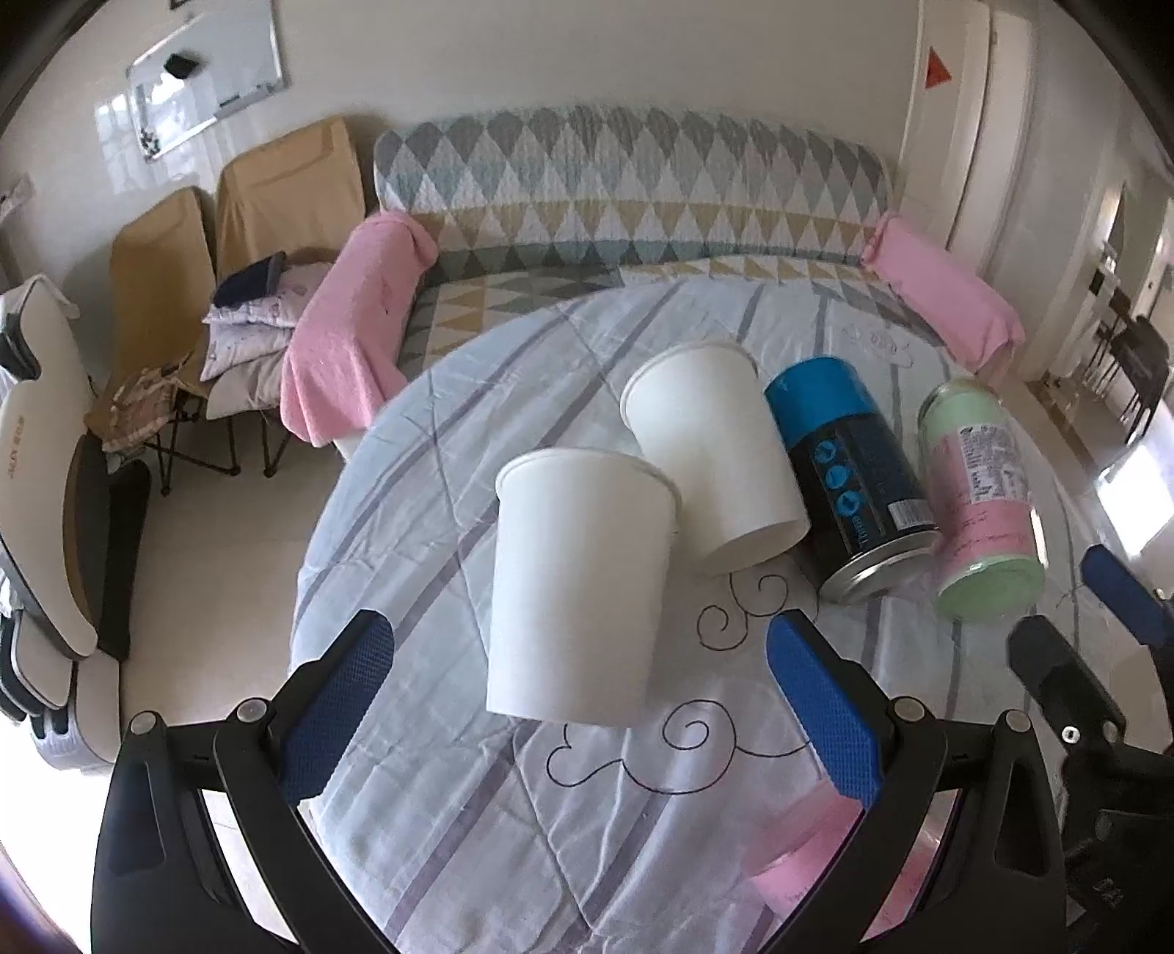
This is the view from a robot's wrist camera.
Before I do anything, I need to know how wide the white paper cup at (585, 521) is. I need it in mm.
The physical width of the white paper cup at (585, 521) comes out to 58 mm.
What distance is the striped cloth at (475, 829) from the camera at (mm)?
Looking through the camera, the striped cloth at (475, 829) is about 132 mm away.
